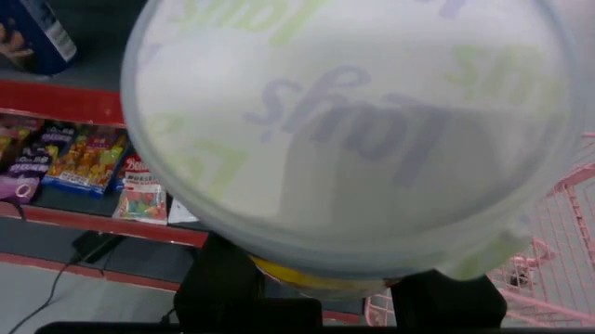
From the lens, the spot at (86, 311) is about 106.1 centimetres away.
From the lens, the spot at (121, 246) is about 107.0 centimetres away.
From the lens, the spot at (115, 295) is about 108.2 centimetres away.
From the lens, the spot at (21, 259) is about 106.7 centimetres away.
